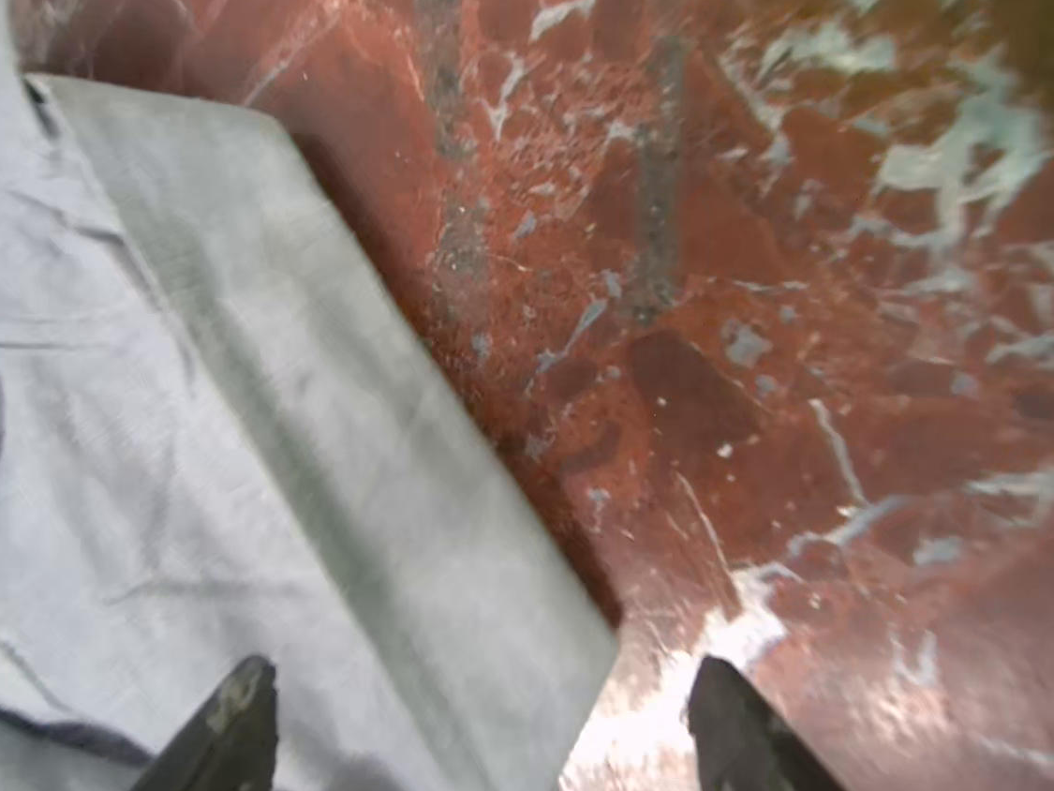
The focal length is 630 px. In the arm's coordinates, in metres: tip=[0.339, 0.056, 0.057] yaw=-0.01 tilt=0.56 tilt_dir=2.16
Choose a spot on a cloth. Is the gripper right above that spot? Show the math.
Cloth: at (90, 451)
Spot straight below the gripper: (534, 579)
Gap right in the picture ≈ -0.100 m
Gap up in the picture ≈ 0.022 m
Picture right, in the arm's axes = (cos(yaw), sin(yaw)) = (cos(-0.01), sin(-0.01)) = (1.000, -0.010)
Picture up, in the arm's axes = (-sin(yaw), cos(yaw)) = (0.010, 1.000)
Move = gap right * picture right + gap up * picture up = -0.100 * (1.000, -0.010) + 0.022 * (0.010, 1.000) = (-0.100, 0.023) m
New position = tip + move = (0.339, 0.056) + (-0.100, 0.023) = (0.239, 0.079) m
Distance to move = sqrt((-0.100)^2 + 0.023^2) = 0.103 m
Lined up (within 0.02 m)? 0.103 >= 0.02, so no
